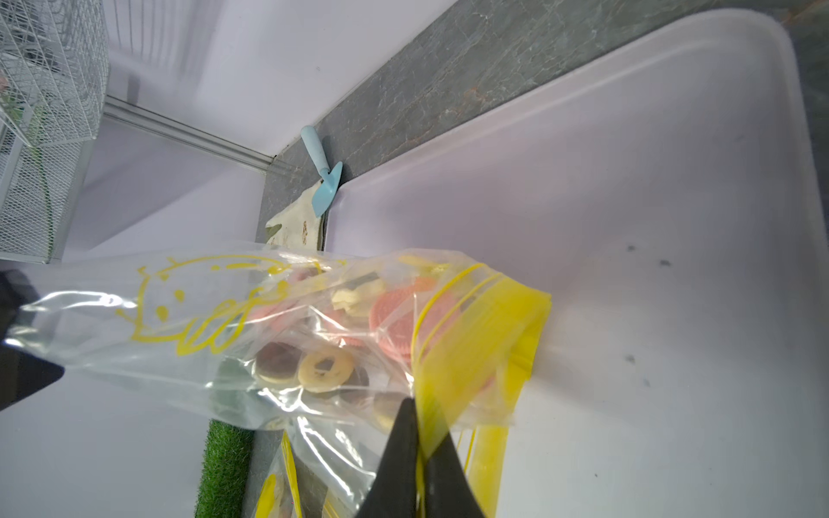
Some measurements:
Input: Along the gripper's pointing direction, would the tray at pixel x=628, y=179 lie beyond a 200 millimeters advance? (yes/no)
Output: No
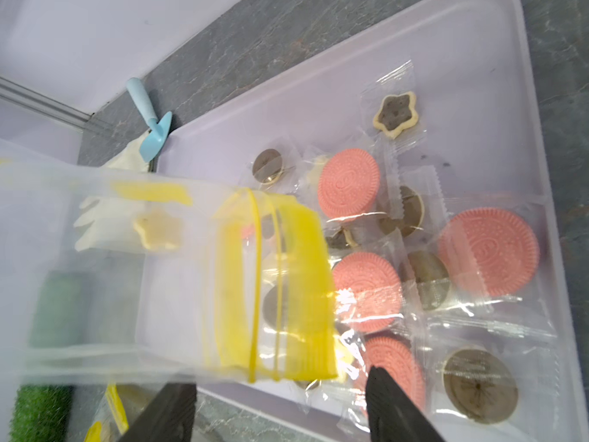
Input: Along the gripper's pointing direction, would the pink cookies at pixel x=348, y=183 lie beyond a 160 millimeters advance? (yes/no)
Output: No
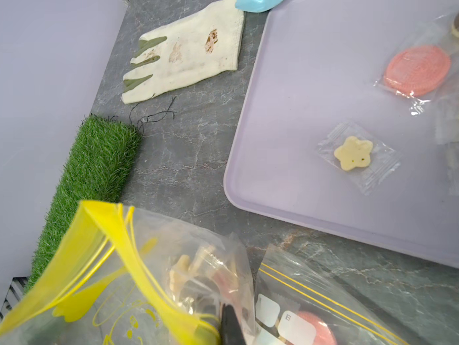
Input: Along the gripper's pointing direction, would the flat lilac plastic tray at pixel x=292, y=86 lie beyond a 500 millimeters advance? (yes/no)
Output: No
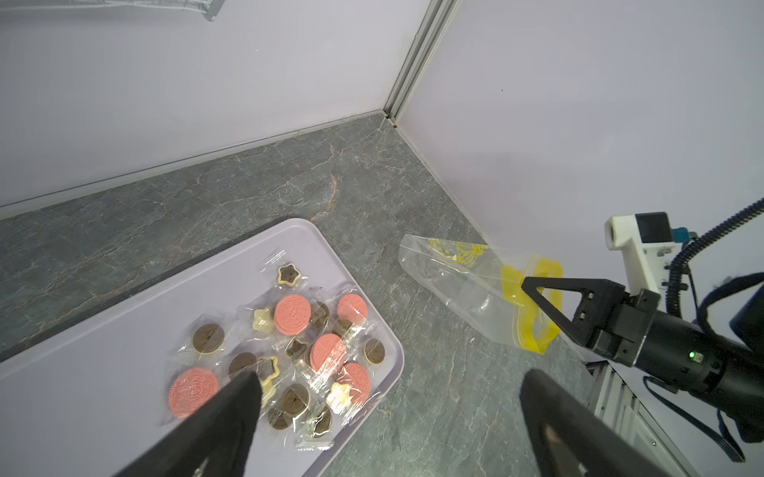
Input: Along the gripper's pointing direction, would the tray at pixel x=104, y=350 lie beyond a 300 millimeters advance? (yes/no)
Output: No
